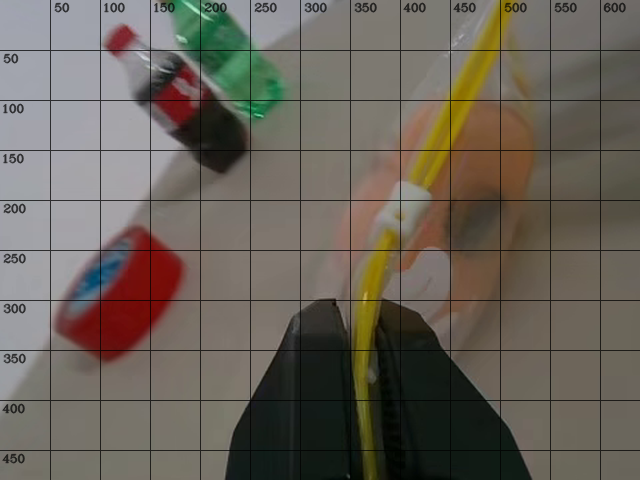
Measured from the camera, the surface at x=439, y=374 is 0.068 meters away.
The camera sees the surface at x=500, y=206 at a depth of 0.174 meters.
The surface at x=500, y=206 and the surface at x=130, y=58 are 0.369 meters apart.
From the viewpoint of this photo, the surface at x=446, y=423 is 0.062 meters away.
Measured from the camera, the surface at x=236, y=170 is 0.497 meters away.
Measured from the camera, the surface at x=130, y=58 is 0.438 meters away.
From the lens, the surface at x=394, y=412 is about 0.065 meters away.
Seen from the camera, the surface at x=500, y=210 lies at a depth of 0.175 meters.
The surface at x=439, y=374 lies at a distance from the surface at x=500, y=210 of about 0.118 meters.
